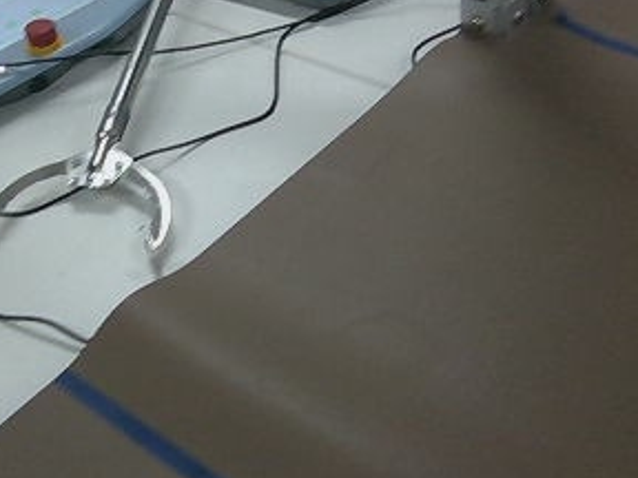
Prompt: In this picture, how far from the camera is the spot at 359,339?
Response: 0.510 m

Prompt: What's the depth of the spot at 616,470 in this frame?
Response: 0.449 m

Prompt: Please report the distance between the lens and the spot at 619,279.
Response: 0.520 m

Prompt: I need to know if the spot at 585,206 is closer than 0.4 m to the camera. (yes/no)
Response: No

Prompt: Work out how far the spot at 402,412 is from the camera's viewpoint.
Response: 0.477 m

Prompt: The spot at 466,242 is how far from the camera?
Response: 0.548 m

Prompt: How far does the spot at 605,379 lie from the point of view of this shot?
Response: 0.481 m

